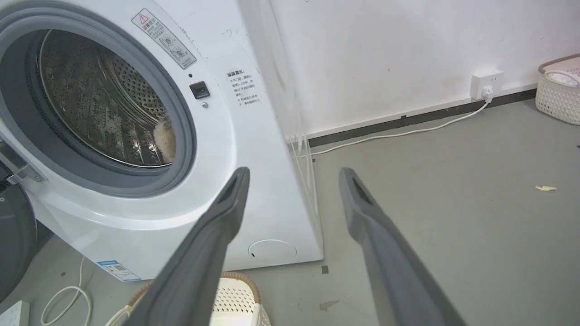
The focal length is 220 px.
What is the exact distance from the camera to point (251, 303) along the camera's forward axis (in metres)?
0.473

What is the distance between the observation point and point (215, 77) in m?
0.284

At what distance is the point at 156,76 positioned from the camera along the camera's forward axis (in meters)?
0.302

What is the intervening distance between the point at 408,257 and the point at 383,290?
13 millimetres

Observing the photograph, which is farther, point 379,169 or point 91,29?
point 379,169

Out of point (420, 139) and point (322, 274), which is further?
point (420, 139)

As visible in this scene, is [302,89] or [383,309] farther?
[302,89]

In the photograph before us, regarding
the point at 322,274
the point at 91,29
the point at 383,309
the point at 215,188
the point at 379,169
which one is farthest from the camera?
the point at 379,169

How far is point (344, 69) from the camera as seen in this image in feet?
2.578

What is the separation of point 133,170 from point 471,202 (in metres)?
0.847

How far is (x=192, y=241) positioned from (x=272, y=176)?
0.307m

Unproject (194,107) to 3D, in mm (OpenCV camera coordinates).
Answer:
(-139, -79, 332)

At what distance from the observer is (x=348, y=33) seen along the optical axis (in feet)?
2.356

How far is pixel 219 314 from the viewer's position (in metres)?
0.507

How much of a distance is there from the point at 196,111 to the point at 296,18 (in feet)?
1.796

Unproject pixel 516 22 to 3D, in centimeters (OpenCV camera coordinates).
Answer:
(75.7, -45.4, 68.1)

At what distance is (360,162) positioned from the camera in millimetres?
818

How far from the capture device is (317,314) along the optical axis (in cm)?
47.3

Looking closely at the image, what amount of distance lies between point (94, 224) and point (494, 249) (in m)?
0.888

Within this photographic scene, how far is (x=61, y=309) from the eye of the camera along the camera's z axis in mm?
653

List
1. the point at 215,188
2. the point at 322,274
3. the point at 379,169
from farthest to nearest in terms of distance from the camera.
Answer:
the point at 379,169 > the point at 322,274 > the point at 215,188

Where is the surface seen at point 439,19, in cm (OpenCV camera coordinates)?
(48.7, -44.9, 68.5)

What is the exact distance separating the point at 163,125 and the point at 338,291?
1.737 feet
